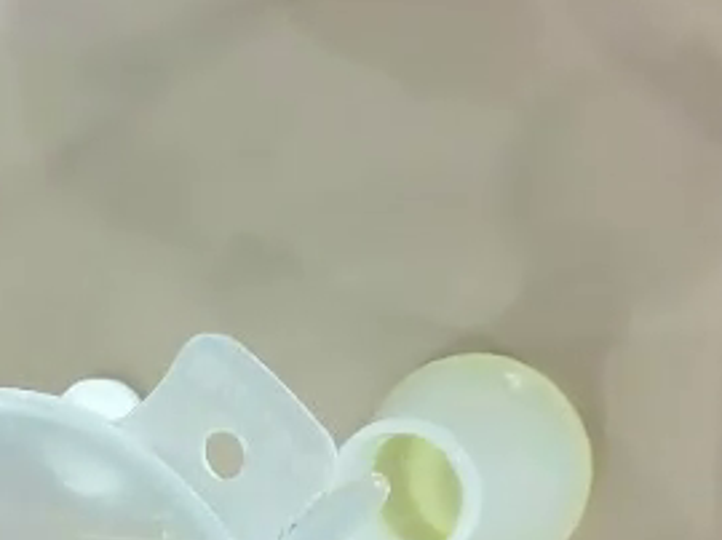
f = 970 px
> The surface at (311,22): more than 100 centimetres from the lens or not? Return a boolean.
false
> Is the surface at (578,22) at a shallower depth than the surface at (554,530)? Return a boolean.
false
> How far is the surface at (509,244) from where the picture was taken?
~45.4 centimetres
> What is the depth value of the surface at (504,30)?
~46.8 centimetres
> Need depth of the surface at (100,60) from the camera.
~52.7 centimetres
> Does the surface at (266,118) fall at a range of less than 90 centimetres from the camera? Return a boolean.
true
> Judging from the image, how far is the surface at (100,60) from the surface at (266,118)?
~11.0 centimetres
